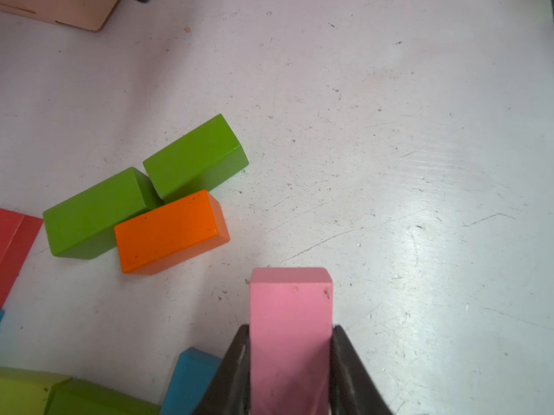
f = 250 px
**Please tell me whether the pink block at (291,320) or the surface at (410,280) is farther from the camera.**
That would be the surface at (410,280).

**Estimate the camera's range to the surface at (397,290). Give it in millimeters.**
159 millimetres or so.

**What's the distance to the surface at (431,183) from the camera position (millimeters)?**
It's roughly 174 millimetres from the lens.

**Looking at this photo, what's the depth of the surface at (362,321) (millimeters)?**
Around 156 millimetres.

